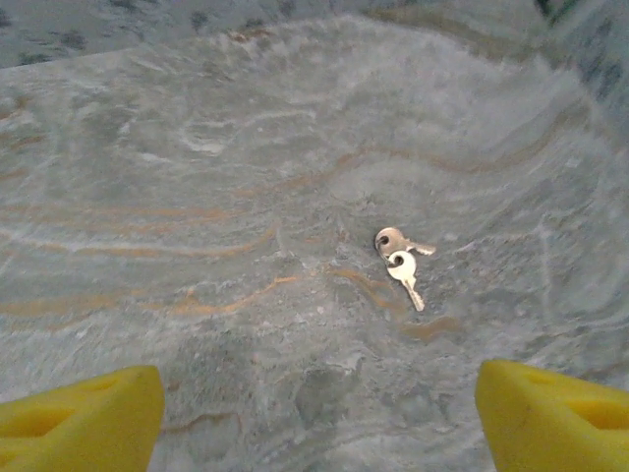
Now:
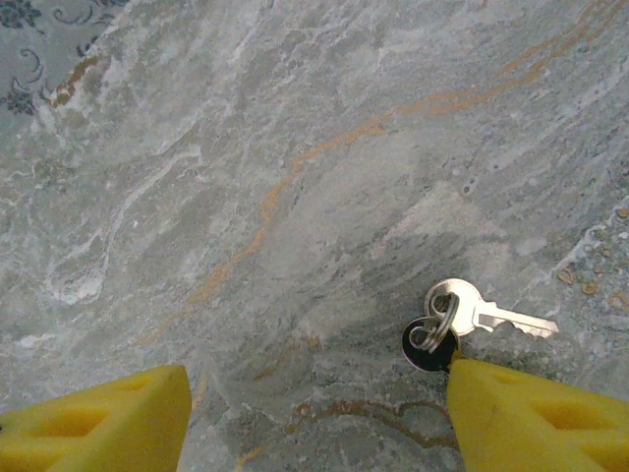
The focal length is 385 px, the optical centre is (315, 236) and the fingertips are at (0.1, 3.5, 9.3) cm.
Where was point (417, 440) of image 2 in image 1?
[376, 301]
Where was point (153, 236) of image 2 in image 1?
[269, 141]
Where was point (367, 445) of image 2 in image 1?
[350, 296]
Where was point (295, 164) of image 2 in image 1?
[363, 150]
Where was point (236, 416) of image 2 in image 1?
[283, 256]
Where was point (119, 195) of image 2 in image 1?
[256, 109]
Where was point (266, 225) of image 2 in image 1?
[337, 169]
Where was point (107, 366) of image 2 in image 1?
[205, 196]
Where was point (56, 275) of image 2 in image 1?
[190, 129]
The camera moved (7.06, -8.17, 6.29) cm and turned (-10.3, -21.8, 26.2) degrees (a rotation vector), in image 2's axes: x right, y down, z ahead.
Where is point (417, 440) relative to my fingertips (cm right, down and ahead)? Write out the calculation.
Same point in image 1: (376, 301)
Lens distortion: small
With the camera's turn undone = (376, 301) rotated by (10.3, 21.8, -26.2) degrees = (549, 162)
Parallax in y = 162 - 440 = -278 px
Pixels from centre = 162 - 236 = -74 px
Depth = (focal length * move down - pixels from centre * move ahead) / parallax = (385 * (-8.17) - (-74) * 6.29) / (-278) = (-3145.45 - (-465.46)) / (-278) = -2679.99 / (-278) = 9.6 cm
Right of the camera = (x - centre x) * depth / focal length = (417 - 315) * 9.6 / 385 = 2.5 cm
Down from the camera = (y - centre y) * depth / focal length = (440 - 236) * 9.6 / 385 = 5.1 cm
From the fingertips = (right, down, depth) - fingertips = (2.5, 5.1, 9.6) - (0.1, 3.5, 9.3) = (2.4, 1.6, 0.3) cm
Is that point where the fingertips would close? maybe
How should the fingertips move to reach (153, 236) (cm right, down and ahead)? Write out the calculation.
Same point in image 1: (269, 141)
Lens distortion: small
With the camera's turn undone = (269, 141) rotated by (10.3, 21.8, -26.2) degrees = (357, 63)
Parallax in x = 357 - 153 = 204 px
Pixels from centre = 357 - 315 = 42 px
Depth = (focal length * move right - pixels from centre * move ahead) / parallax = (385 * 7.06 - 42 * 6.29) / 204 = (2718.1 - 264.18) / 204 = 2453.92 / 204 = 12.0 cm
Right of the camera = (x - centre x) * depth / focal length = (153 - 315) * 12.0 / 385 = -5.0 cm
Down from the camera = (y - centre y) * depth / focal length = (236 - 236) * 12.0 / 385 = 0.0 cm
From the fingertips = (right, down, depth) - fingertips = (-5.0, 0.0, 12.0) - (0.1, 3.5, 9.3) = (-5.1, -3.5, 2.7) cm
Is that point where the fingertips would close? no
